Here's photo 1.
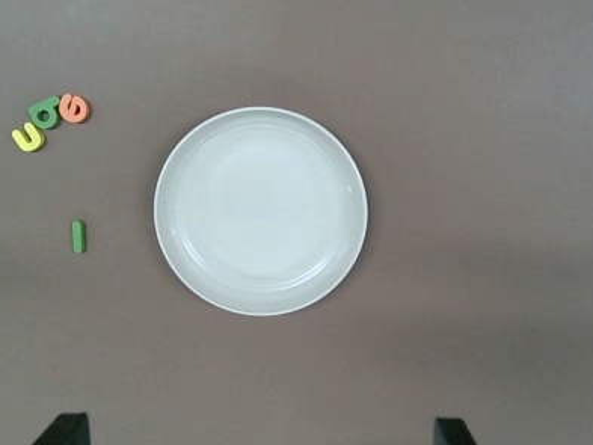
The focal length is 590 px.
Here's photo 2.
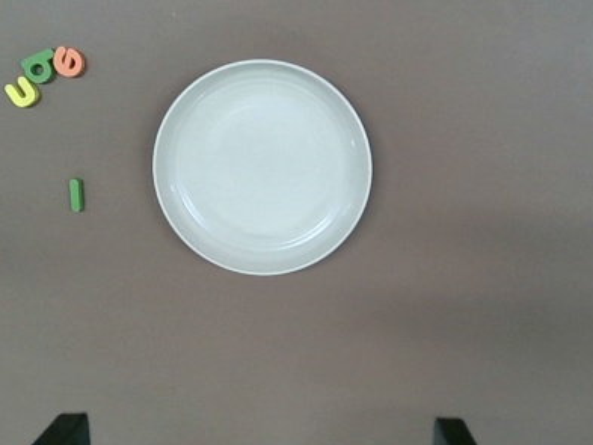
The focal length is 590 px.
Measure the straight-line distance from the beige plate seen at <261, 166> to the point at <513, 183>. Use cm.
Estimated: 24.1 cm.
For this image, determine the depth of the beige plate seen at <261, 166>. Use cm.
Estimated at 55.0 cm.
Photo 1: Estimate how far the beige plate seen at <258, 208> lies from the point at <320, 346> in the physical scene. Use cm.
Roughly 15.7 cm in a straight line.
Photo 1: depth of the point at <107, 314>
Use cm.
Around 59.8 cm.
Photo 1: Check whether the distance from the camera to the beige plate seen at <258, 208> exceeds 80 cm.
no
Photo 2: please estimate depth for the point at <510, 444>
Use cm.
I'd estimate 63.3 cm.
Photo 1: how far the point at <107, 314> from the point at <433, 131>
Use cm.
Just about 37.2 cm.
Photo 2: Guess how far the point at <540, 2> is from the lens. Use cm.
About 51.1 cm from the camera.
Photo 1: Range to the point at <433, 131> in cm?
Maybe 55.1 cm.
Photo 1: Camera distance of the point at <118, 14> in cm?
Close to 53.3 cm.
